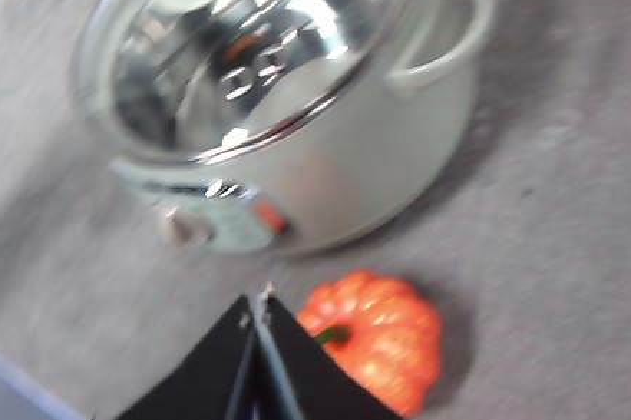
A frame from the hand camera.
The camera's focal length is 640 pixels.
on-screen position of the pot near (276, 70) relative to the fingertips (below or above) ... above
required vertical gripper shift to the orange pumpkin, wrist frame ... down: 11.5 centimetres
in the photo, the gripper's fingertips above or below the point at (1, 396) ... above
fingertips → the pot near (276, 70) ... 39.0 centimetres
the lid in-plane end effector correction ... right: 3.0 centimetres, up: 2.2 centimetres
